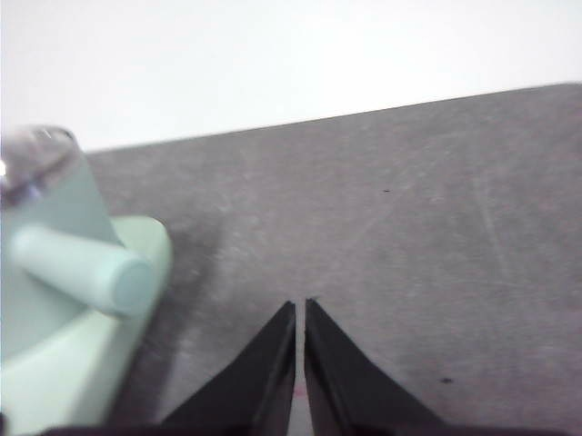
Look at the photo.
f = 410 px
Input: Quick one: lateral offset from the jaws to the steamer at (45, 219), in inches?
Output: 5.7 inches left.
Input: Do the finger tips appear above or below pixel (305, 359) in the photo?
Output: Above.
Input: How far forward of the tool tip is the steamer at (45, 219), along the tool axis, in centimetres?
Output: 11.3 centimetres.
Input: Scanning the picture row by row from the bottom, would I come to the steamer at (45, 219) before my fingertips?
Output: No.
